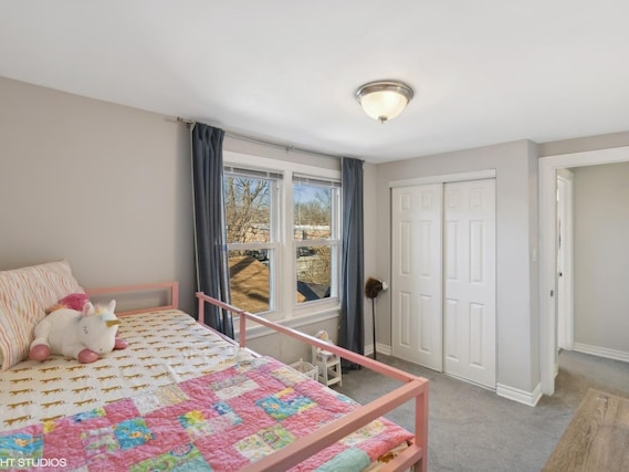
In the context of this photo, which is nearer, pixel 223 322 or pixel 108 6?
pixel 108 6

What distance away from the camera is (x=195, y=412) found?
112 centimetres

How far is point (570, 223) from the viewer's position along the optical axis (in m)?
3.74

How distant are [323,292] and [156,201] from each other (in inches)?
75.6

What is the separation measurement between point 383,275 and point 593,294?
95.5 inches

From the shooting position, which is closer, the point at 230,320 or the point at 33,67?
the point at 33,67

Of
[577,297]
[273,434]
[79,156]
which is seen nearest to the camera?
[273,434]

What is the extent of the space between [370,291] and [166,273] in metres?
2.23

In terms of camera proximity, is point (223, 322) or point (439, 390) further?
point (439, 390)

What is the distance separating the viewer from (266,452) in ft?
3.04

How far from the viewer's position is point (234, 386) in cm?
131

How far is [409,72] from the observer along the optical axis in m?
1.64

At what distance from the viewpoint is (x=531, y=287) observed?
2.73 m

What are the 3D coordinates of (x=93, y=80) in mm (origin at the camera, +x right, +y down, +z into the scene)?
(-1205, -852, 1844)

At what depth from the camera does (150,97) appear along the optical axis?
2063 mm

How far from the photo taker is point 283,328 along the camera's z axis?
1.57 m

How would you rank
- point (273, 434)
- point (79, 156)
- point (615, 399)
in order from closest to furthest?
point (273, 434) < point (615, 399) < point (79, 156)

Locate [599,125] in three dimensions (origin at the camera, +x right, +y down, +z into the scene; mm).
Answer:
(2144, -830, 2355)

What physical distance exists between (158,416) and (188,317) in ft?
3.58

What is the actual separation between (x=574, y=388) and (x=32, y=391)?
13.0 ft

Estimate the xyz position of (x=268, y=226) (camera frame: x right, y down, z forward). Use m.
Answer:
(-0.43, -0.09, 3.06)

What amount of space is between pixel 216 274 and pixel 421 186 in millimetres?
2324

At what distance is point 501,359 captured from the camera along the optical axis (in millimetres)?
2899
